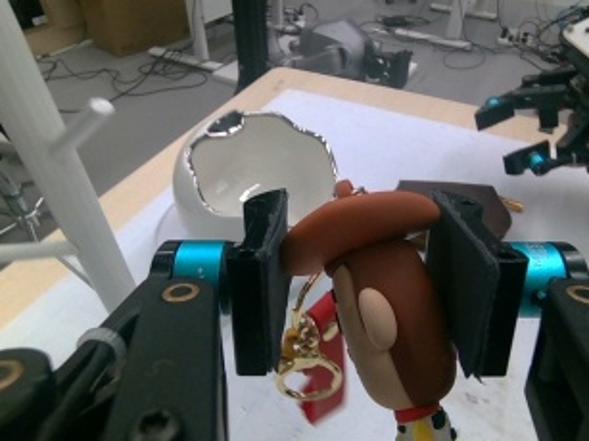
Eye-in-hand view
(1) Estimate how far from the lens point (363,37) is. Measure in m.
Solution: 1.934 meters
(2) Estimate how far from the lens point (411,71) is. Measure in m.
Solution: 2.152 meters
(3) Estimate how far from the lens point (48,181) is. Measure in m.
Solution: 0.178 meters
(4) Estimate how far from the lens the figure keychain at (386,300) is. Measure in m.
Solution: 0.087 meters
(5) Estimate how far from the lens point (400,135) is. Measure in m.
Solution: 0.542 meters
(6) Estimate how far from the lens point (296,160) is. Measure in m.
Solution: 0.381 meters
